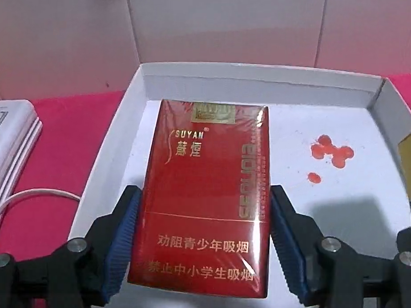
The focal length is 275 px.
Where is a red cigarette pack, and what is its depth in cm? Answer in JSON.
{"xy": [206, 199], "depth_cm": 10.3}
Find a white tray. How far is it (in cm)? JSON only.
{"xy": [391, 105], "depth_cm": 22.6}
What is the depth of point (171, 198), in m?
0.103
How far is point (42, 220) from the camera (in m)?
0.180
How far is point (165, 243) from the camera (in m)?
0.094
